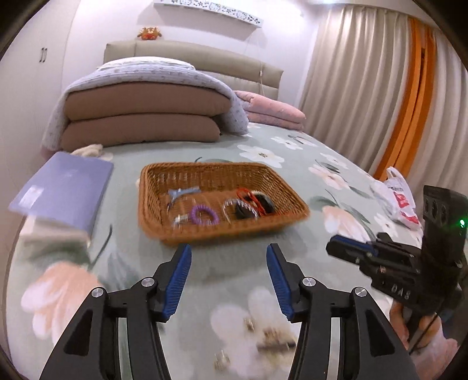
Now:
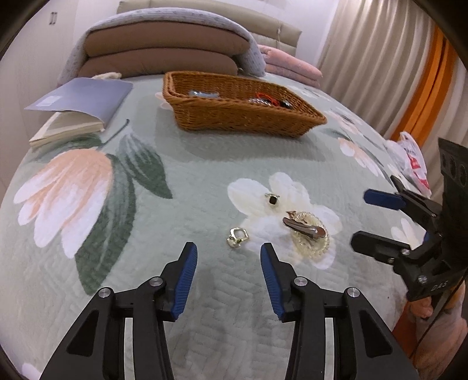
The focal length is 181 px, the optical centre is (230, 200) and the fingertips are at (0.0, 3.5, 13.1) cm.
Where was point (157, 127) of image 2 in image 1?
[141, 240]
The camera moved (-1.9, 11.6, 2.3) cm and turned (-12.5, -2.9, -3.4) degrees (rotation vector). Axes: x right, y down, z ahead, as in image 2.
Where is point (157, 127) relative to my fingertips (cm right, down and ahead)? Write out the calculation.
In image 1: (141, 240)
Lens distortion: too large to triangulate
Depth ~ 25.4 cm
Right of the camera ~ -11.5 cm
Down from the camera ~ -11.6 cm
Offset = (right, down, depth) - fingertips = (-11.5, -11.6, 25.4) - (0.0, 3.5, 13.1) = (-11.5, -15.1, 12.3) cm
Between the fingers? no
